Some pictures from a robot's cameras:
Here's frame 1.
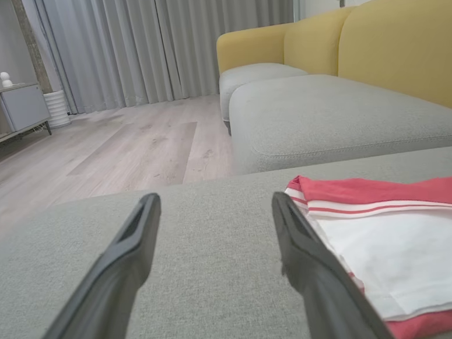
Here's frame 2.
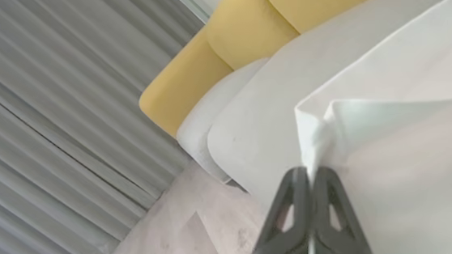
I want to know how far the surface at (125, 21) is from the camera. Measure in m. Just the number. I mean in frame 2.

3.51

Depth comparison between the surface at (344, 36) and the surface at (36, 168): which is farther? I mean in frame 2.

surface at (36, 168)

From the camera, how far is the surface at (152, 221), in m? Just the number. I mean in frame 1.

0.09

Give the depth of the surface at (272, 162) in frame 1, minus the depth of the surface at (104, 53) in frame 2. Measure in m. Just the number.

-2.87

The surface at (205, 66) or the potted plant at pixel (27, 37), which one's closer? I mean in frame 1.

potted plant at pixel (27, 37)

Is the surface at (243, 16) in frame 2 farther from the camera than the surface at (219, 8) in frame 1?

No.

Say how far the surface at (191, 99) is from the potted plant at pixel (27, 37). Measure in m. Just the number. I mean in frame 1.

1.77

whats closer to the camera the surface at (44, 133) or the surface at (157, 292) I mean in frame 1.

surface at (157, 292)

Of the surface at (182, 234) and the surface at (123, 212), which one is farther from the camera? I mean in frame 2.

surface at (123, 212)

